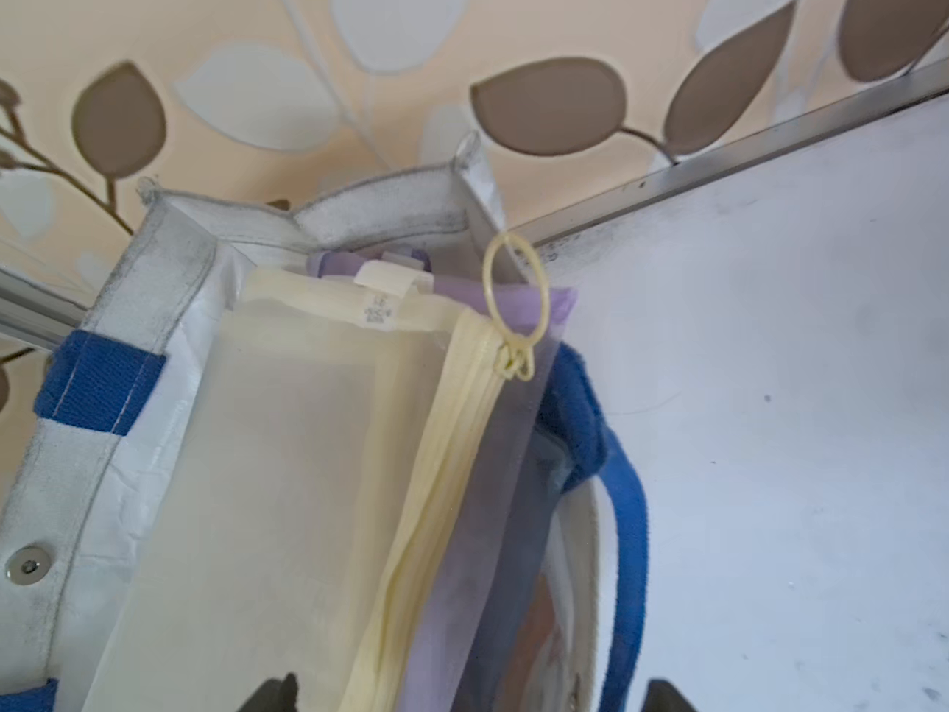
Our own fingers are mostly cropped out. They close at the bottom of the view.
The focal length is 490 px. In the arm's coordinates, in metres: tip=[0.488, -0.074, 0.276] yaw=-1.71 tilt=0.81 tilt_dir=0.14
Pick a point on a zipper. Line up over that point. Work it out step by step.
Zipper: at (420, 486)
Going straight down, the gripper lands at: (576, 622)
Gap right in the image ≈ -0.022 m
Gap up in the image ≈ 0.047 m
Image right, in the arm's axes = (cos(yaw), sin(yaw)) = (cos(-1.71), sin(-1.71)) = (-0.139, -0.990)
Image up, in the arm's axes = (-sin(yaw), cos(yaw)) = (0.990, -0.139)
Move = gap right * image right + gap up * image up = -0.022 * (-0.139, -0.990) + 0.047 * (0.990, -0.139) = (0.050, 0.015) m
New position = tip + move = (0.488, -0.074) + (0.050, 0.015) = (0.538, -0.059) m
Distance to move = sqrt(0.050^2 + 0.015^2) = 0.052 m
Lined up before the move (within 0.02 m)? 0.052 >= 0.02, so no
